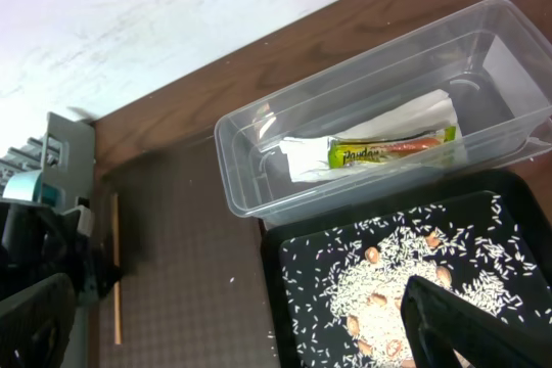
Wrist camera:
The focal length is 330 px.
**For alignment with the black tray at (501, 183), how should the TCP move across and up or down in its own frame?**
271 mm to the right / 69 mm down

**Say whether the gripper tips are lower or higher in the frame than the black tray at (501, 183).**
Lower

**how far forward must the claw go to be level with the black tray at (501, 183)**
Approx. 235 mm

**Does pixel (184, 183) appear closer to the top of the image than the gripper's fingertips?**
Yes

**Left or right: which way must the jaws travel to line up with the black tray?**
Right

